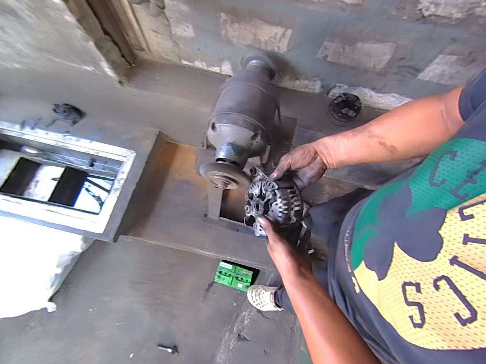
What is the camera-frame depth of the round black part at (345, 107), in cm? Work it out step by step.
Opposite edges: (328, 107), (361, 107)
True size across the line of sight ≈ 15.2 cm
Size in the image = 361 − 328 = 33 px
Focal length ≈ 220 px
Depth = focal length × true size ÷ size in the image = 220 × 15.2 ÷ 33 = 101.3 cm
